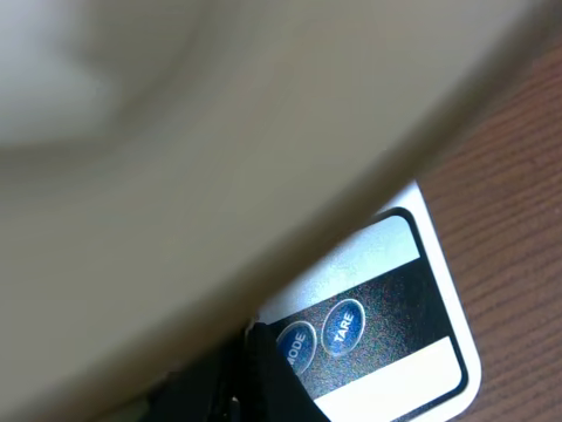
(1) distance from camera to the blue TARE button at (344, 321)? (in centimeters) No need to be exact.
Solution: 10 cm
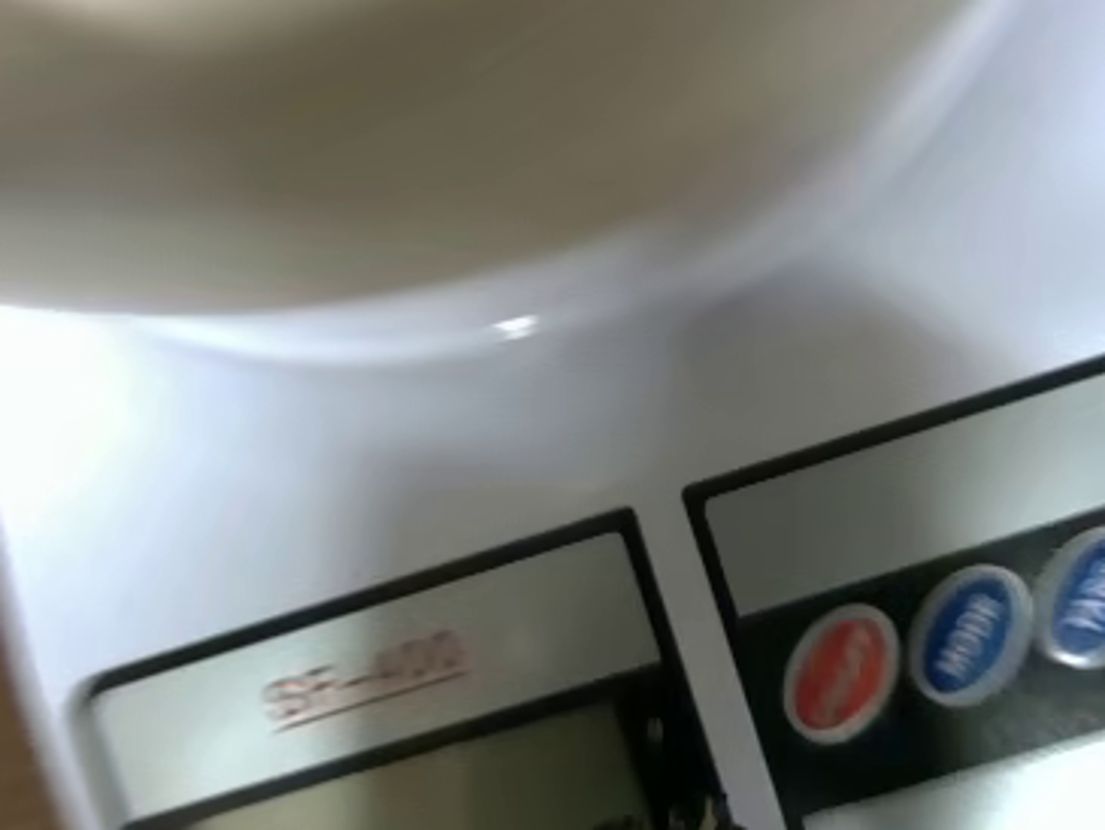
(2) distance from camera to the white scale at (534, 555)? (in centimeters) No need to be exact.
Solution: 11 cm
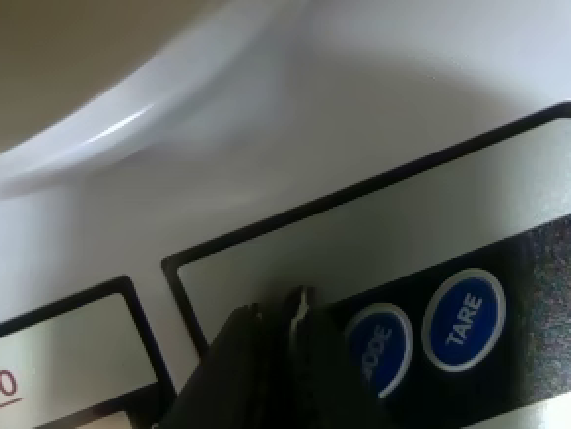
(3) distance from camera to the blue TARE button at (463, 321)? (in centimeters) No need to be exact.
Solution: 9 cm
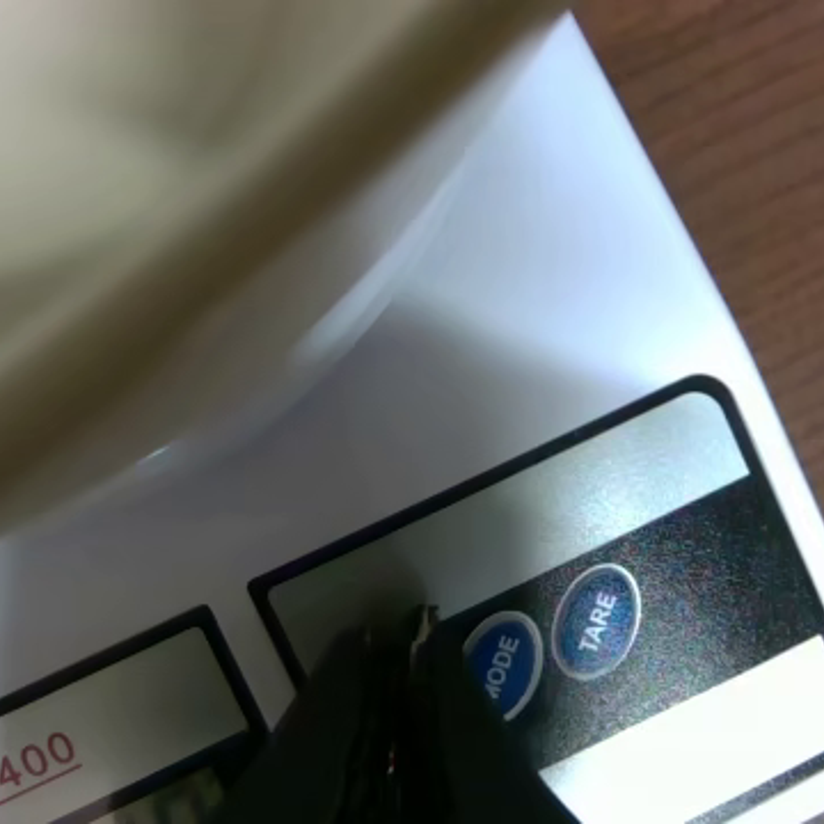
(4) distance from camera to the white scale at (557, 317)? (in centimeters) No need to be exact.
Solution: 10 cm
